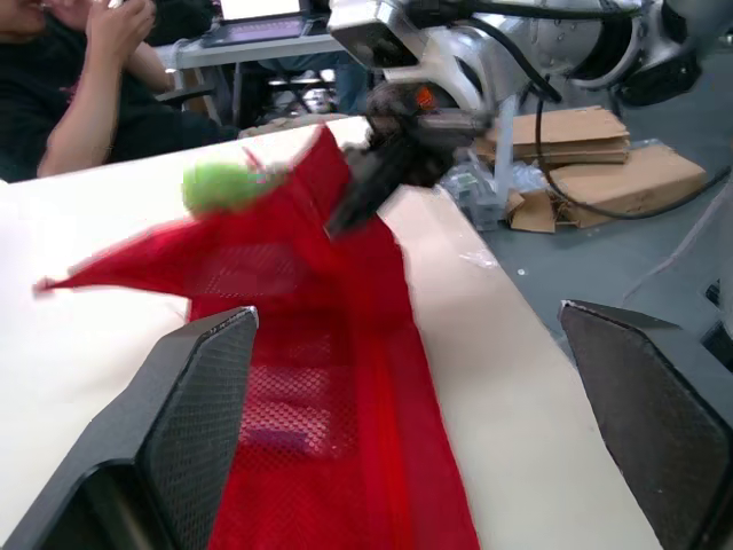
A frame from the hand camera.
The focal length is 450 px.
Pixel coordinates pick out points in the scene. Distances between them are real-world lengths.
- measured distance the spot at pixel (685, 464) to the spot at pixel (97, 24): 104.8 cm
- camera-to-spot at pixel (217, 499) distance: 7.5 cm
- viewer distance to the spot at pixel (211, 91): 109.1 cm
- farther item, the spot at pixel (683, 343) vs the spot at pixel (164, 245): the spot at pixel (164, 245)
